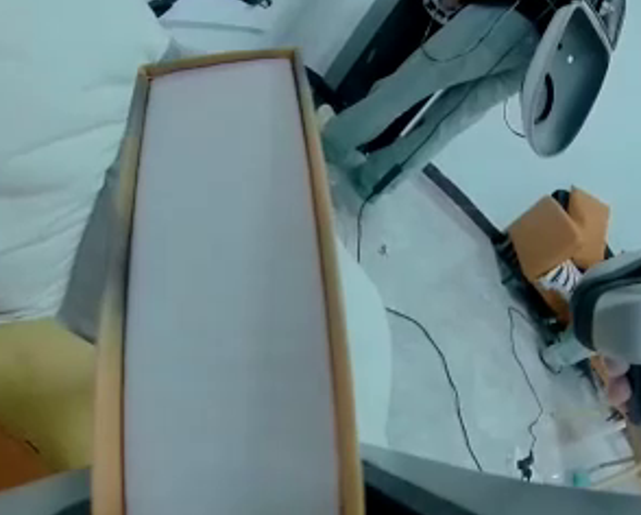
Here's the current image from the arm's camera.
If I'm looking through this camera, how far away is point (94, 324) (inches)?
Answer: 10.7 in.
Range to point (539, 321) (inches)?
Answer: 80.1 in.
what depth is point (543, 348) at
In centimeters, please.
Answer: 182.4 cm.
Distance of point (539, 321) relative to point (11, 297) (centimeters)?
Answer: 253.7 cm.
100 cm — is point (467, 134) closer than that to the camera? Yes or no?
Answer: No.
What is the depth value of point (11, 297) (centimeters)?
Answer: 21.8 cm.
